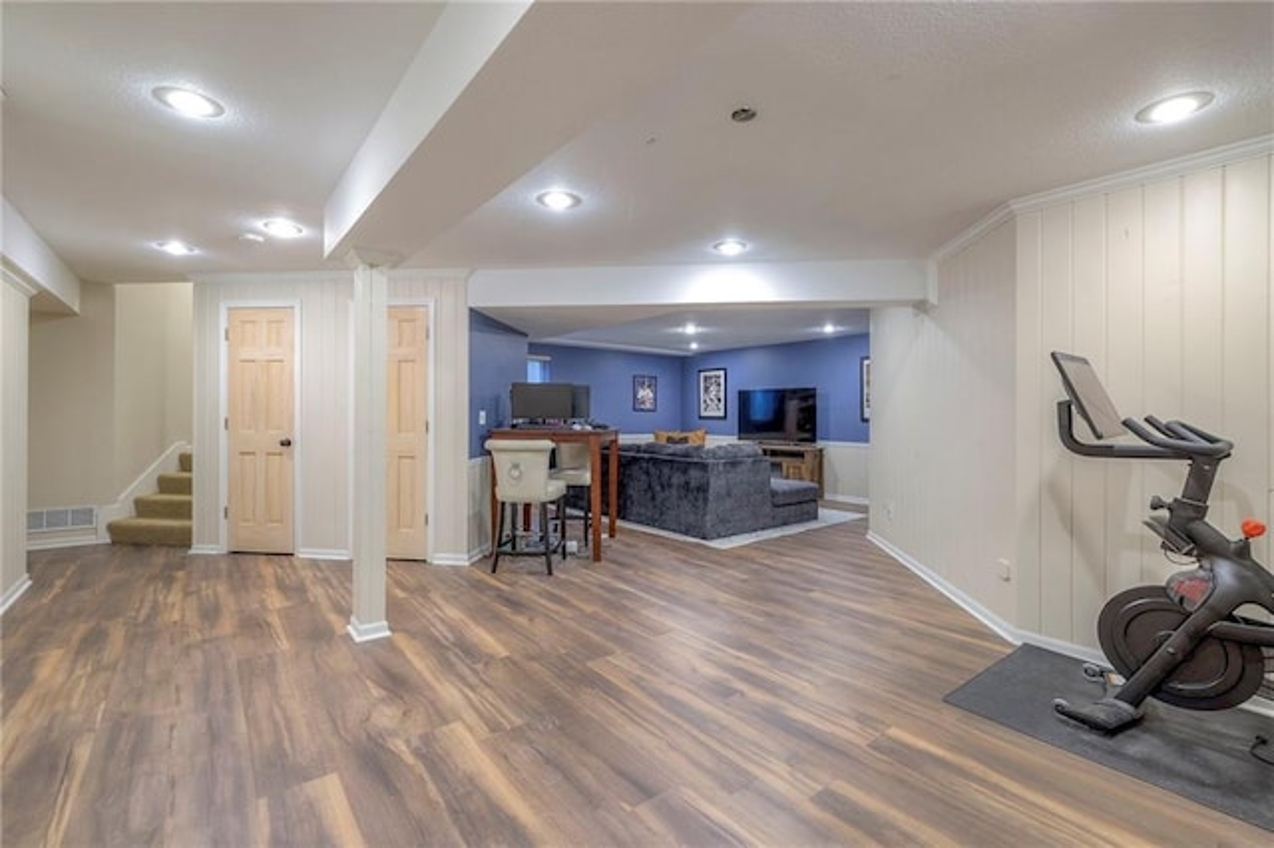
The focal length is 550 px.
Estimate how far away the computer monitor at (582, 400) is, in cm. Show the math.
Edges: (581, 384), (581, 420)
Physical size ≈ 34.9 cm
Size in pixels = 420 - 384 = 36 px
Distance from the camera = focal length * physical size / size in pixels = 550 * 34.9 / 36 = 533.2 cm
